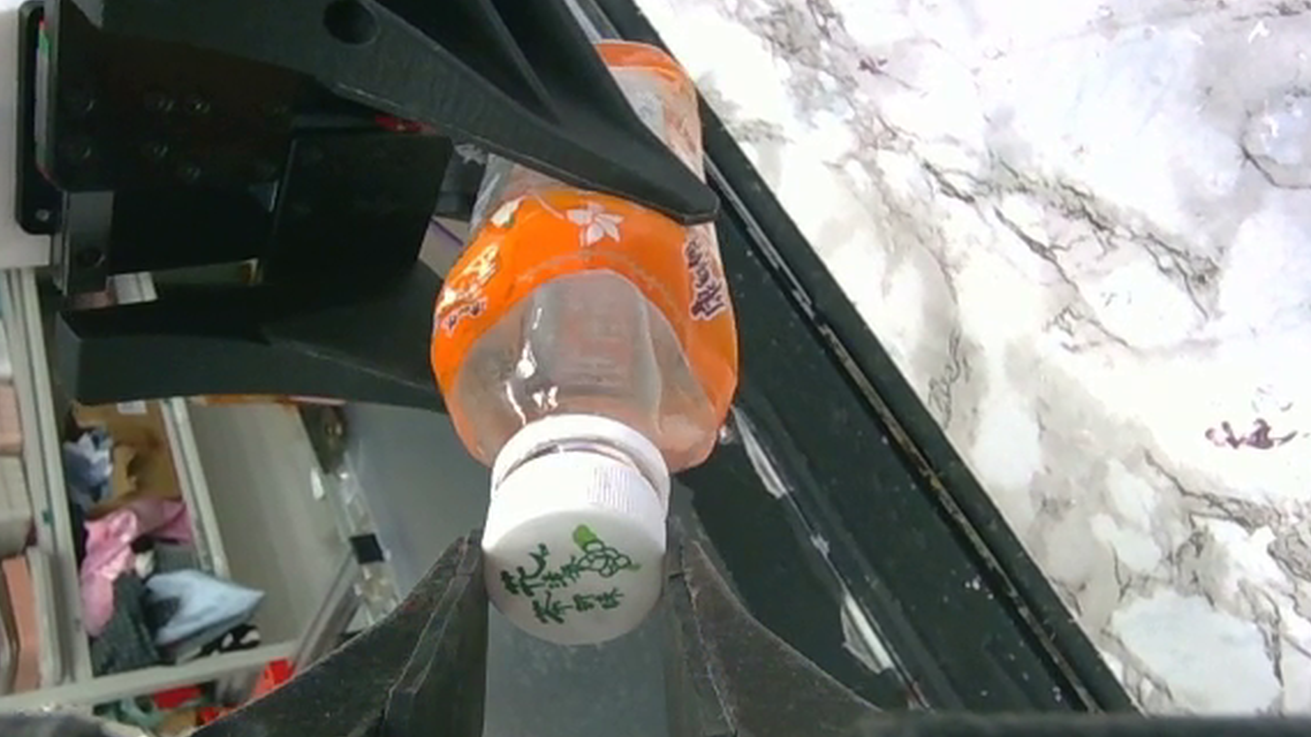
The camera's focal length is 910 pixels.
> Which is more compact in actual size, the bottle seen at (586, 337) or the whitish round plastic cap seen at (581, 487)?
whitish round plastic cap
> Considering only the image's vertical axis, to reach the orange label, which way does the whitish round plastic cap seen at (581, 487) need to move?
up
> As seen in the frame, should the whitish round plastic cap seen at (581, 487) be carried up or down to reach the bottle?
up
